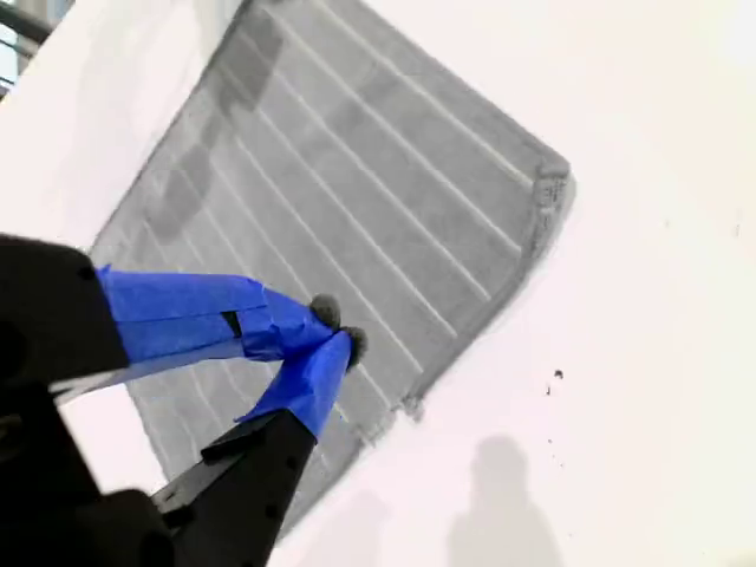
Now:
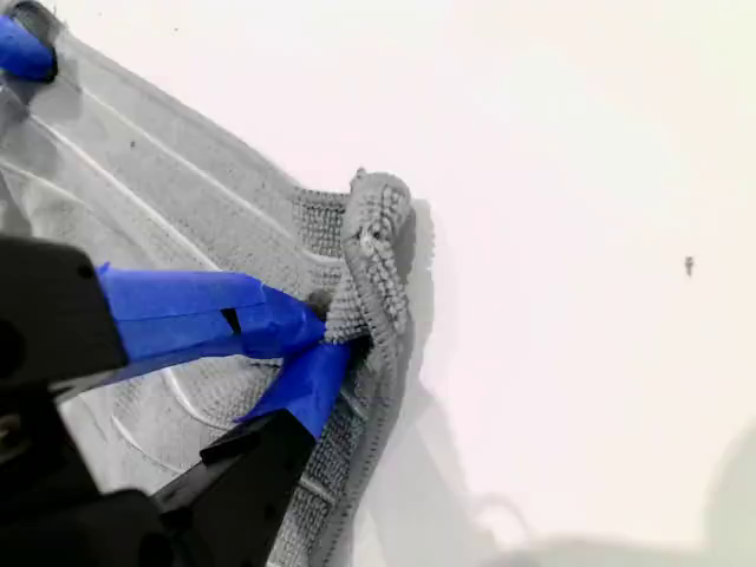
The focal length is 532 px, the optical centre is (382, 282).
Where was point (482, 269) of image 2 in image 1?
[594, 251]
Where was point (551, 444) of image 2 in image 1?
[608, 349]
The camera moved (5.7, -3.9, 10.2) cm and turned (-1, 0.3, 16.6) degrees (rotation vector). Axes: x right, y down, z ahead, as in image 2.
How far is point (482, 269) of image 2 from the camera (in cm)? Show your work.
Same point in image 1: (594, 251)
Lens distortion: small
Corrected for the turn = (594, 251) rotated by (1, -0.3, -16.6) degrees = (572, 183)
Disparity in x = 572 - 482 = 90 px
Pixels from centre = 572 - 382 = 190 px
Depth = (focal length · move right - pixels from centre · move ahead) / disparity = (532 · 5.7 - 190 · 10.2) / 90 = (3032.4 - 1938) / 90 = 1094.4 / 90 = 12.2 cm
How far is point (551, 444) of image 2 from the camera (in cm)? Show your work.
Same point in image 1: (608, 349)
Lens distortion: small
Corrected for the turn = (608, 349) rotated by (1, -0.3, -16.6) degrees = (613, 273)
Disparity in y = 273 - 444 = -171 px
Pixels from centre = 273 - 282 = -9 px
Depth = (focal length · move down - pixels from centre · move ahead) / disparity = (532 · (-3.9) - (-9) · 10.2) / (-171) = (-2074.8 - (-91.8)) / (-171) = -1983 / (-171) = 11.6 cm
